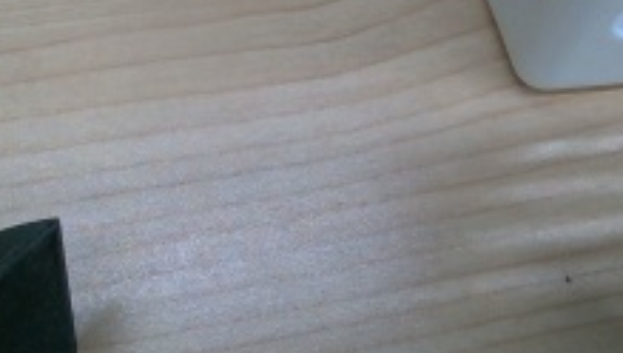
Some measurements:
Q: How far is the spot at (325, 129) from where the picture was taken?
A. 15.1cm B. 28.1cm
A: A. 15.1cm
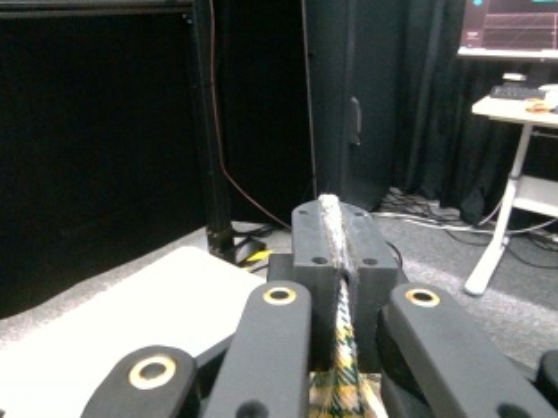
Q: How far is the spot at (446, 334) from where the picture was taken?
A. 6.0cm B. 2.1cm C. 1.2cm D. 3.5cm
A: A. 6.0cm
